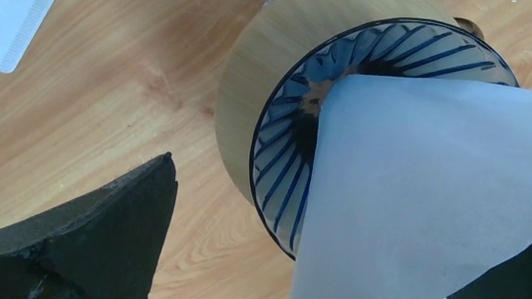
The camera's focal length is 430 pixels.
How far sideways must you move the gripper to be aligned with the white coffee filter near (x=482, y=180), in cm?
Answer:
4.0 centimeters right.
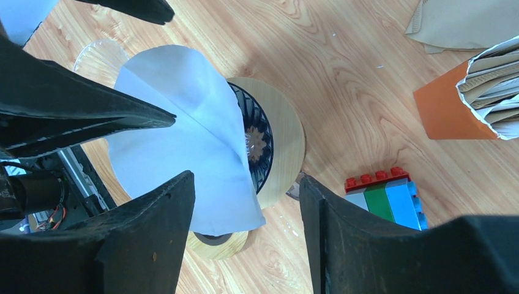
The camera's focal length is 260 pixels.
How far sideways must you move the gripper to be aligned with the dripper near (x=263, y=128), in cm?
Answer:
1.0 centimeters right.
